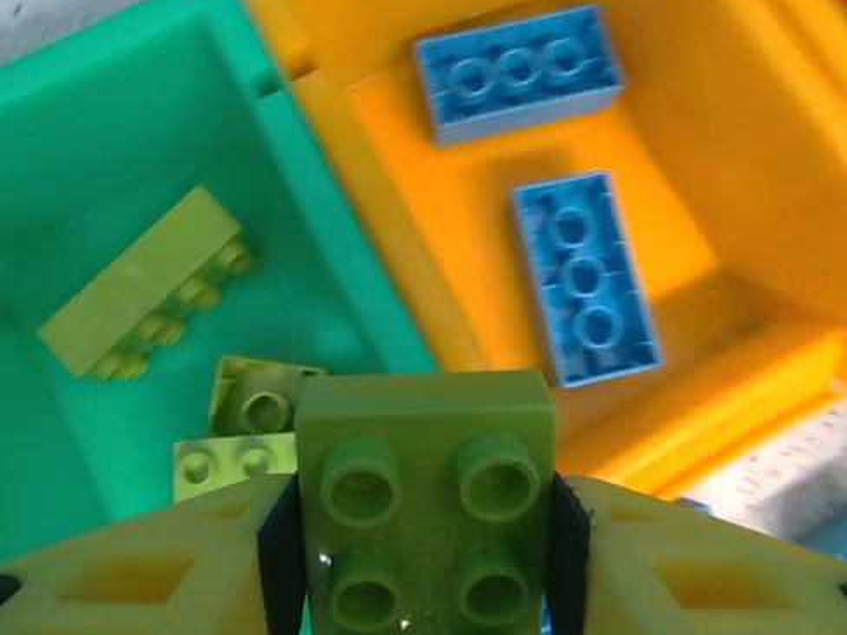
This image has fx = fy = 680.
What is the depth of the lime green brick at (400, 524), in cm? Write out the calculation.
True size: about 3.1 cm
Edges: (304, 524), (547, 524)
Size in the image = 547 - 304 = 243 px
Distance = focal length * true size / size in the image = 680 * 3.1 / 243 = 8.7 cm
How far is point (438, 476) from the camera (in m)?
0.08
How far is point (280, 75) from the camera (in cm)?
16.3
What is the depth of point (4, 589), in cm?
6.0
